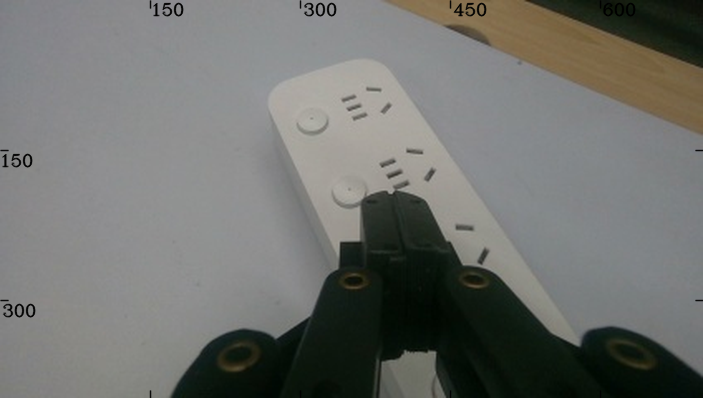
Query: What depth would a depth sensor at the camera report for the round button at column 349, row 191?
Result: approximately 6.0 inches
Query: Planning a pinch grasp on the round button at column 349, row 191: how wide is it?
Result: approximately 0.6 inches
